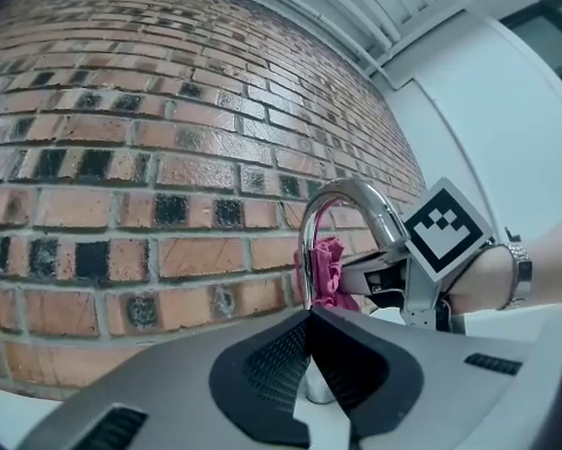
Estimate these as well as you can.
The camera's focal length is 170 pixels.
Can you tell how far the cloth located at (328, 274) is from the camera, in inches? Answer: 7.7in
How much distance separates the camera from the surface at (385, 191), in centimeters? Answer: 57.2cm
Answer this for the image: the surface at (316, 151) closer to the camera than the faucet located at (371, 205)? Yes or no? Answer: No
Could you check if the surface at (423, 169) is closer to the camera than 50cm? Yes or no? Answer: No
